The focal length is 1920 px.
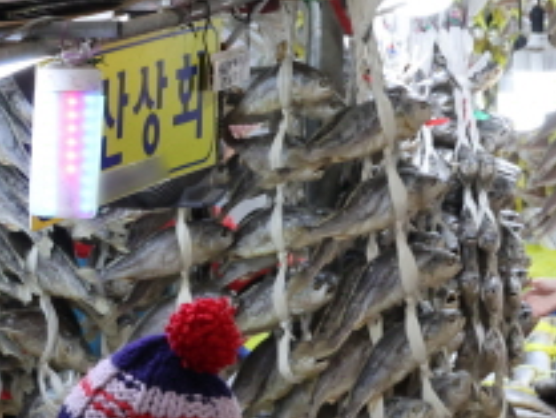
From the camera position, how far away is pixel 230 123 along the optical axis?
14.4ft

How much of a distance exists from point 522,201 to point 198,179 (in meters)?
4.27

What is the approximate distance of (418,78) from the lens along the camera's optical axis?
17.4 ft

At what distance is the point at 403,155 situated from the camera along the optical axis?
4.58 m

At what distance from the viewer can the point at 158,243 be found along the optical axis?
13.8ft

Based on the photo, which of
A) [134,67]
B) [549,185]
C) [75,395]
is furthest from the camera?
[549,185]

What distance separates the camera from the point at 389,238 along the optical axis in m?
4.39

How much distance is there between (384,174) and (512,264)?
77 centimetres

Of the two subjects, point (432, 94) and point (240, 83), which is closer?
point (240, 83)

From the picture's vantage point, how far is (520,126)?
7.17 meters

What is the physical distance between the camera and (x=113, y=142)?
3627mm

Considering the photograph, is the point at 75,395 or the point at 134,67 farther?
the point at 134,67

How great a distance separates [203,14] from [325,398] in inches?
41.1

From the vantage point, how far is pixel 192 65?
13.0 feet

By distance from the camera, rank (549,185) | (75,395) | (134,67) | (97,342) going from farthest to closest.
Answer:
(549,185)
(97,342)
(134,67)
(75,395)

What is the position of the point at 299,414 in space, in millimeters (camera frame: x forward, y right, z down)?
(4399, 49, 470)

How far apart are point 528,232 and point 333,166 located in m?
3.86

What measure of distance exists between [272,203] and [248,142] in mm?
149

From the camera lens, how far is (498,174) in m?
5.01

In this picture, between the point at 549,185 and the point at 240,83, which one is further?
the point at 549,185

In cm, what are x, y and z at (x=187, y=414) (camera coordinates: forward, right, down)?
(260, -12, 28)

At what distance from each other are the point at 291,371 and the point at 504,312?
33.8 inches

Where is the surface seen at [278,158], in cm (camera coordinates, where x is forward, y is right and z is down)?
(423, 0, -11)
